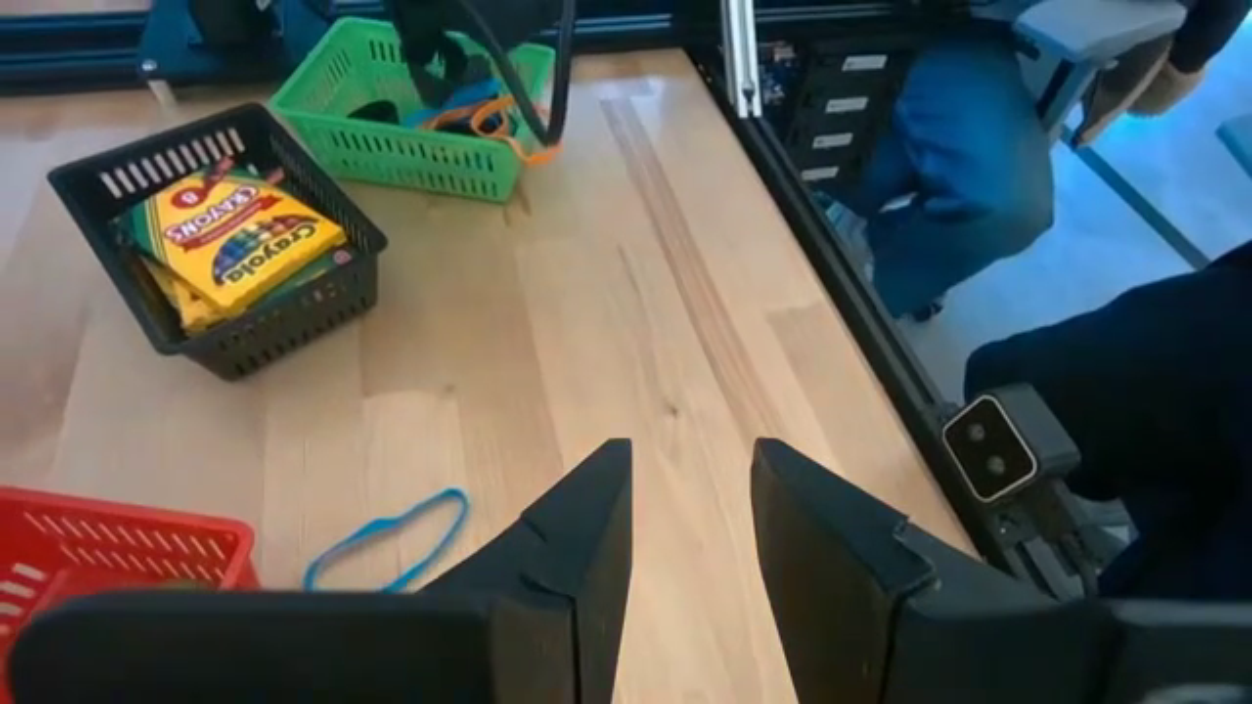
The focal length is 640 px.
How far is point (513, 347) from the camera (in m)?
0.36
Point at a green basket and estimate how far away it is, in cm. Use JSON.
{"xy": [349, 75], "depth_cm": 44.3}
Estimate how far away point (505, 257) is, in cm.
39.6
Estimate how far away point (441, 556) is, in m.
0.29
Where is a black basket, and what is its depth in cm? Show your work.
Location: (106, 182)
Endpoints: (121, 296), (322, 170)
Span in the image = √((322 − 121)² + (296 − 170)²) = 237 px
Real span ≈ 11.6 cm
Distance = focal length × real span / span in the image = 640 × 11.6 / 237 = 31.3 cm
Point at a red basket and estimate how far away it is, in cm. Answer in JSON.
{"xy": [85, 546], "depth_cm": 25.1}
